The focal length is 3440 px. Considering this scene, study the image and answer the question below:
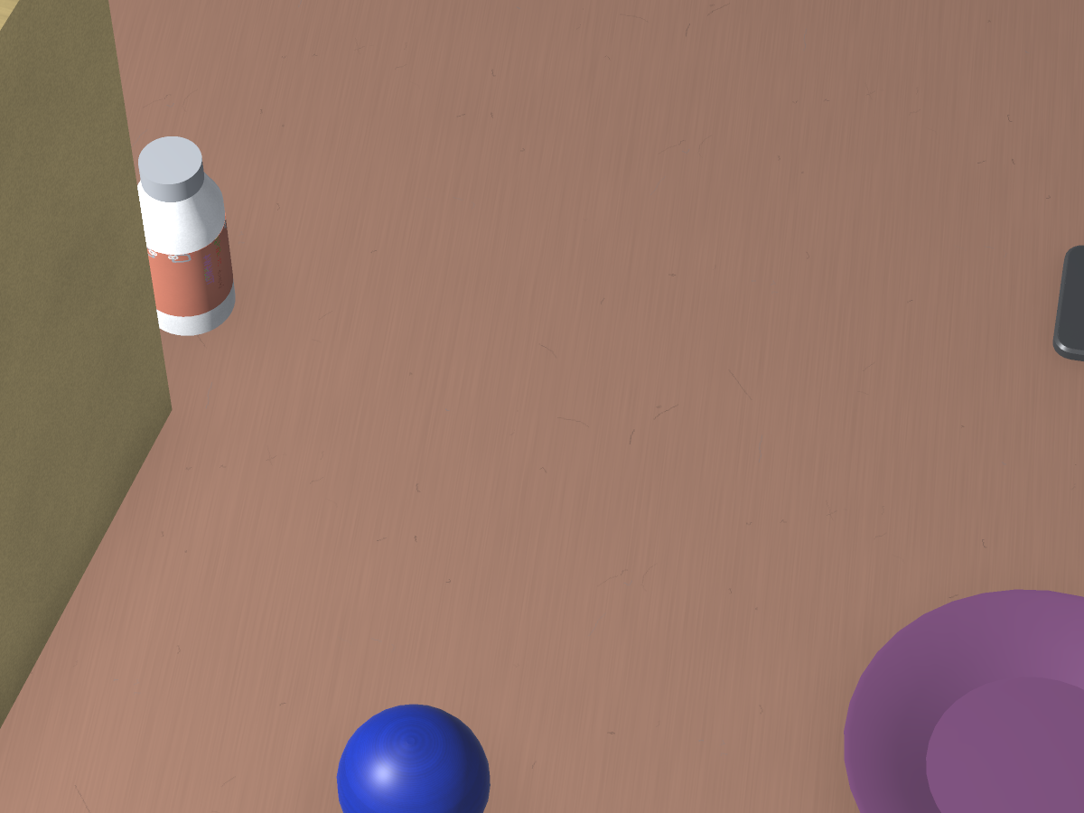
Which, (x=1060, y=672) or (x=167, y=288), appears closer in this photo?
(x=1060, y=672)

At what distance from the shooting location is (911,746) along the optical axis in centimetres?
153.4

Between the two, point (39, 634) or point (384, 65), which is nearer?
point (39, 634)

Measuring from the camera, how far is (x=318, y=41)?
5.920 ft

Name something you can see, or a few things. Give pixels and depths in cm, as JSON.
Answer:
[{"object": "bottle", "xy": [185, 238], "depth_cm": 162.9}]

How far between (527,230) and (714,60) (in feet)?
0.493

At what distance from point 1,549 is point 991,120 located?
580 millimetres

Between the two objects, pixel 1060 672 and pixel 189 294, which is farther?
pixel 189 294

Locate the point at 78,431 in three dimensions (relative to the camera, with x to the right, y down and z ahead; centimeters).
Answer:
(-20.8, 1.1, 154.2)

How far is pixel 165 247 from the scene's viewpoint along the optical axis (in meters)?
1.633

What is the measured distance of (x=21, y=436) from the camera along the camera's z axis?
1476 mm

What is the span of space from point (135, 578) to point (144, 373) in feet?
0.314

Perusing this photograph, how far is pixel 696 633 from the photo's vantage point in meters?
1.580

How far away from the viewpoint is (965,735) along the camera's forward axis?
1.541 metres

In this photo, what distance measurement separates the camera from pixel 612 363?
1.674 metres

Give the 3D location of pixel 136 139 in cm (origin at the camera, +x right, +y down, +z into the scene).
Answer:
(-20.8, -13.7, 176.4)

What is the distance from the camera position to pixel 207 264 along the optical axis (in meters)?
1.650

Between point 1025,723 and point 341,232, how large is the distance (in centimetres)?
43.2
